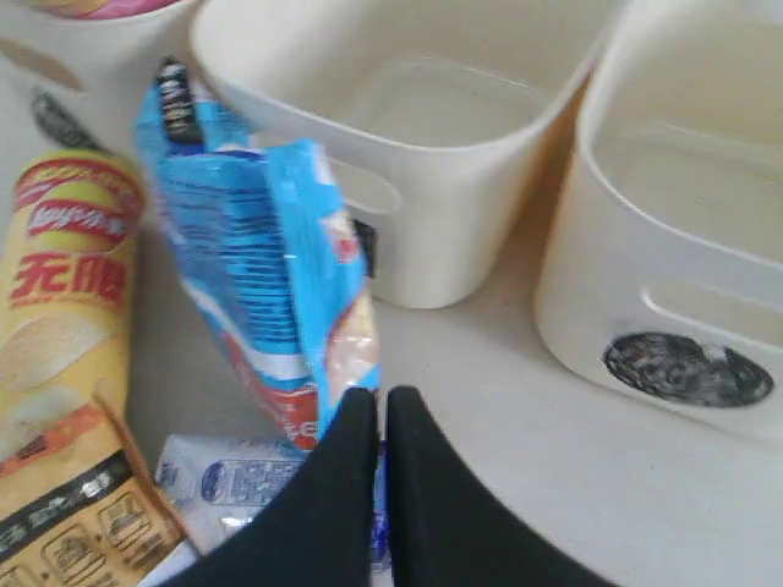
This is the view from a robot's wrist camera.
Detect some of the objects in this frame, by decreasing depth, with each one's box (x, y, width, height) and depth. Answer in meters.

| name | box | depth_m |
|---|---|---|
| white plastic bin | [192, 0, 431, 308] | 0.455 |
| white plastic bin | [0, 0, 199, 155] | 0.317 |
| blue white snack package | [155, 434, 234, 140] | 0.253 |
| white plastic bin | [537, 0, 246, 438] | 0.233 |
| brown yellow snack package | [0, 150, 182, 437] | 0.214 |
| blue snack bag | [136, 59, 243, 391] | 0.204 |

